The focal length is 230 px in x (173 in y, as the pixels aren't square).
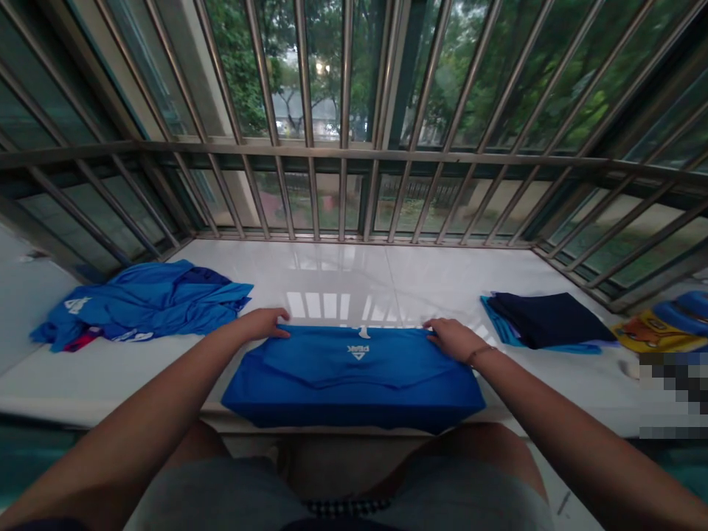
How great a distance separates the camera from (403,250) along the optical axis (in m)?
0.99

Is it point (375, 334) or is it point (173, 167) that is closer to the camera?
point (375, 334)

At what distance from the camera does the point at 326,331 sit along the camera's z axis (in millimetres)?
568

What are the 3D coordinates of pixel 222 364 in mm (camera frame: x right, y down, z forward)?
(-214, 212, 379)

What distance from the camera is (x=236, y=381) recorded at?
1.532 ft

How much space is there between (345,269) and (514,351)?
30.16 inches

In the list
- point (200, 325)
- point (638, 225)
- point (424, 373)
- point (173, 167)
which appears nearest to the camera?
point (424, 373)

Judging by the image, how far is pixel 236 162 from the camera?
70.8 centimetres

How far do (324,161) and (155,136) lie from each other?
0.49 m

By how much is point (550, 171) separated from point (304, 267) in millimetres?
1023

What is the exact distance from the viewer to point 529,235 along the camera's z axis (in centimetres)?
97.3

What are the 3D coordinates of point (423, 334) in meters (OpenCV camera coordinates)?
(0.171, 0.222, 0.574)

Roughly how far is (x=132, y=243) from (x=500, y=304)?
1.12 metres

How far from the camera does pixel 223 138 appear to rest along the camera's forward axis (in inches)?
25.74

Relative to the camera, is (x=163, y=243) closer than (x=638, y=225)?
No

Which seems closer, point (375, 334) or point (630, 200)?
point (375, 334)

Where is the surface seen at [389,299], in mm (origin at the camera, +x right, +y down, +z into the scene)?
(190, 235, 1218)

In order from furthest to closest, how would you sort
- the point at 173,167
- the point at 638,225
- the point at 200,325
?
the point at 173,167
the point at 638,225
the point at 200,325

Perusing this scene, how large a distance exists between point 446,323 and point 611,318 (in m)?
0.54

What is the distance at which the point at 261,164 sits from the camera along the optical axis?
706 millimetres

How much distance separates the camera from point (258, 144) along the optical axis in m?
0.64

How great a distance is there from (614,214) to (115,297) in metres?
1.37

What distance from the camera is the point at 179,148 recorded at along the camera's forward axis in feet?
2.07
